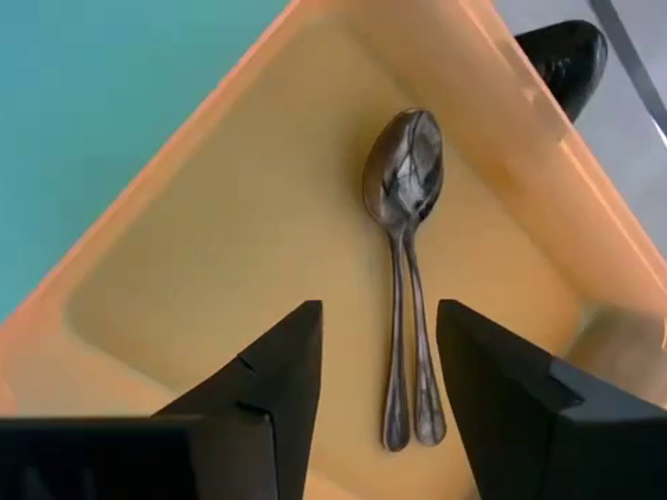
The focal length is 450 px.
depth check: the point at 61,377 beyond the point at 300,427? yes
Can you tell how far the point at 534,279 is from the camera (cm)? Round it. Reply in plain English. From the viewpoint of this photo, the point at 534,279 is 25 centimeters away.
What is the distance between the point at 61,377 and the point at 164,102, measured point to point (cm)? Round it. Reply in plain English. Between the point at 61,377 and the point at 164,102, the distance is 11 centimeters.
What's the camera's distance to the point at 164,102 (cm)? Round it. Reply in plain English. The range from the camera to the point at 164,102 is 17 centimeters.
